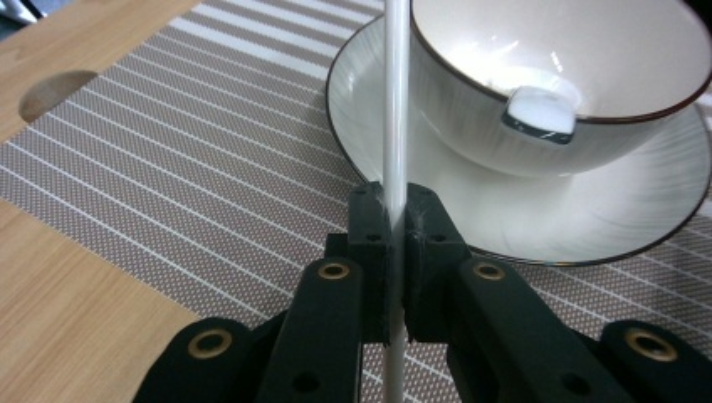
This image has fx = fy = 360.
Does the gap between the lens and point (538, 220) exceed 20 inches? Reply YES or NO.
NO.
Distance of point (640, 222) from the lens? Answer in inches.
5.9
Which of the two, point (496, 109) or point (59, 183), is further from the camera?
point (59, 183)
which is deeper point (427, 69) or point (514, 311)
point (427, 69)
How long would a straight line from point (538, 220) to point (284, 380) be? Answer in inches.
5.9
Check whether the distance from the camera to point (284, 380) is below 0.8 inches. Reply YES or NO.
NO.
